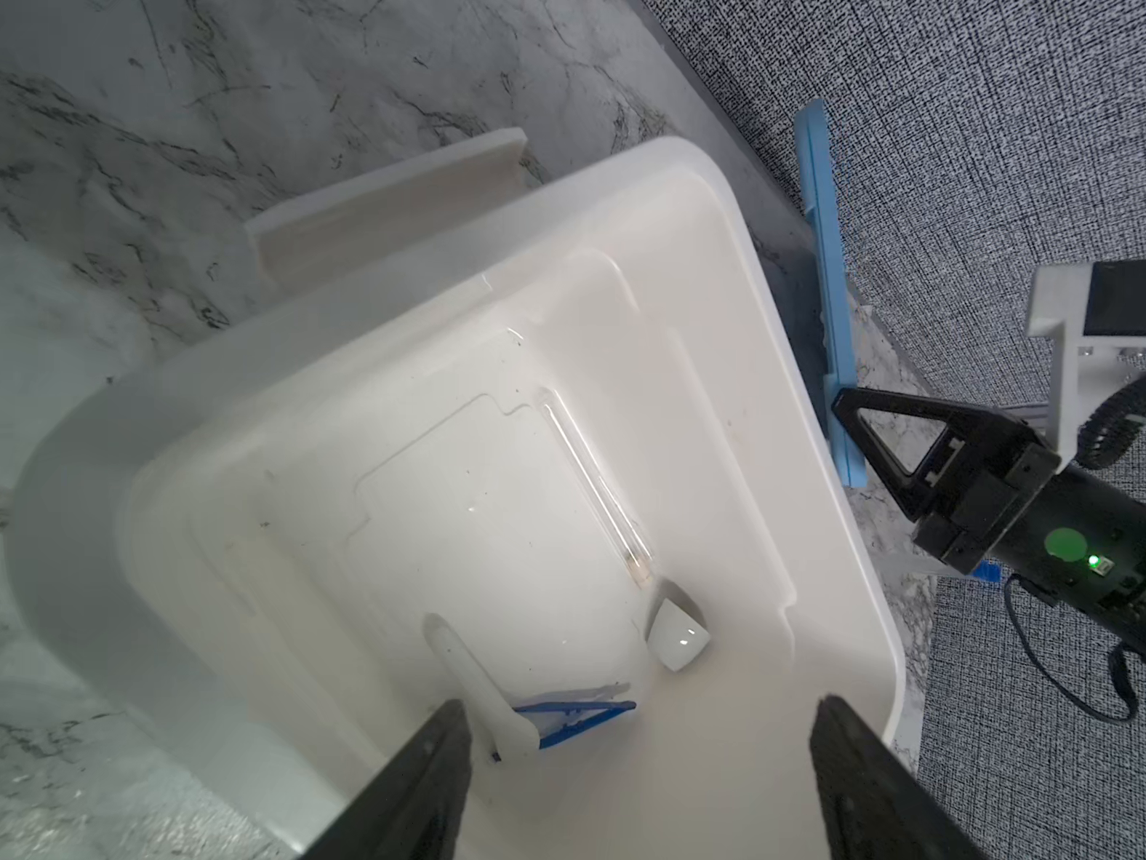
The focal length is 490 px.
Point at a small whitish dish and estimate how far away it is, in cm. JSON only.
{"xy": [678, 642], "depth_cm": 37.6}
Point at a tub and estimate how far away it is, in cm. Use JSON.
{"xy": [489, 481], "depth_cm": 31.4}
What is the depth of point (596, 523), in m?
0.37
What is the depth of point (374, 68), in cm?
28.0
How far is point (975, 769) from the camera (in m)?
0.73
